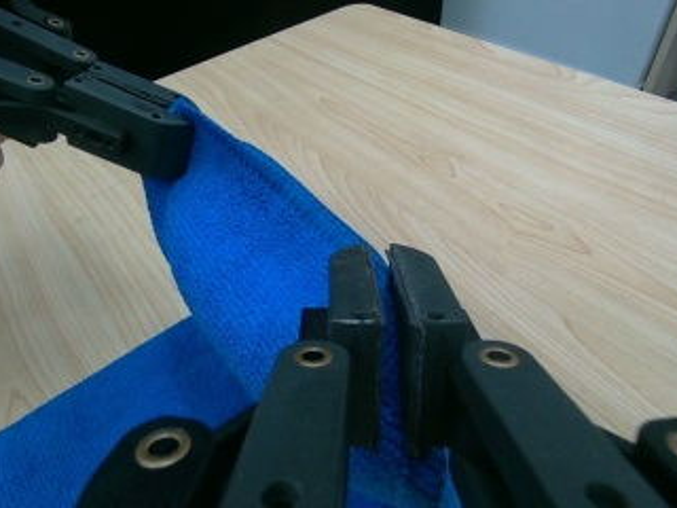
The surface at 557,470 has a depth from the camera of 1.8 inches.
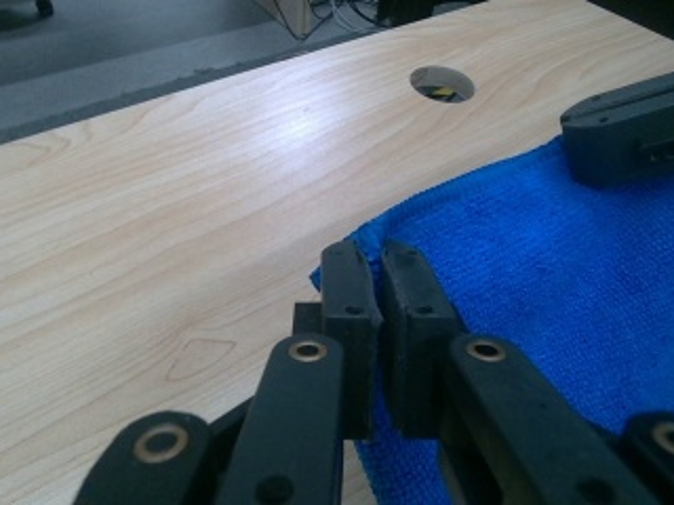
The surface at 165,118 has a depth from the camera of 11.3 inches.
